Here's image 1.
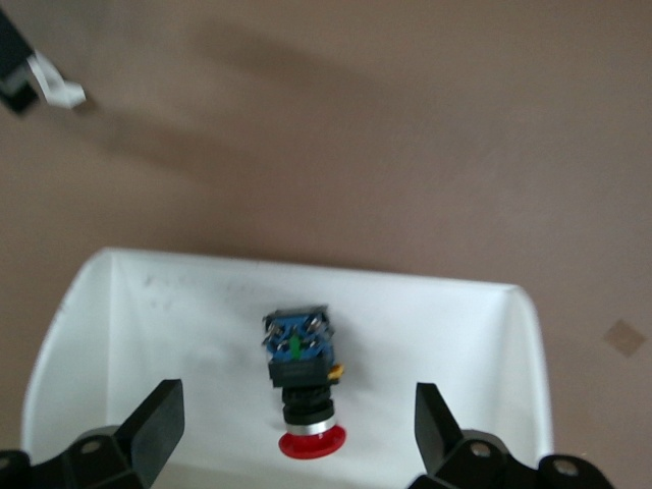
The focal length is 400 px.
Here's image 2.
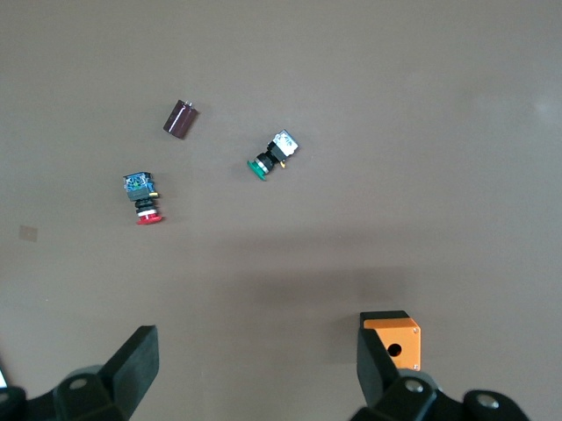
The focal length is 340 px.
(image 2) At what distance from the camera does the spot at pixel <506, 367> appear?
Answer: 0.574 m, roughly.
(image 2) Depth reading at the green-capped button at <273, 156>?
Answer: Around 0.514 m.
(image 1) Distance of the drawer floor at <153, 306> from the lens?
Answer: Around 0.280 m.
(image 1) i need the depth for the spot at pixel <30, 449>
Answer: The spot at pixel <30, 449> sits about 0.204 m away.
